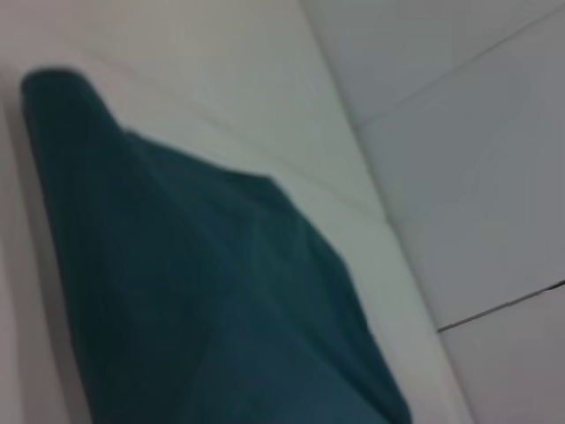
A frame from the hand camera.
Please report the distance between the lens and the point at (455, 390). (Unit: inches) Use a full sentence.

The point at (455, 390) has a depth from the camera of 30.3 inches.

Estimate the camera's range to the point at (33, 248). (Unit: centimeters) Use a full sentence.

From the viewpoint of this photo, the point at (33, 248) is 26.0 centimeters away.

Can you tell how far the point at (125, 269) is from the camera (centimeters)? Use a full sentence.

The point at (125, 269) is at a depth of 25.9 centimeters.

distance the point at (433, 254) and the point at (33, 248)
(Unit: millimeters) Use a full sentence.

The distance of the point at (433, 254) from the point at (33, 248) is about 692 millimeters.

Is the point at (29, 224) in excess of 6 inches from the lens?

yes

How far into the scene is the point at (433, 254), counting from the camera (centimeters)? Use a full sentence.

The depth of the point at (433, 254) is 84.8 centimeters.

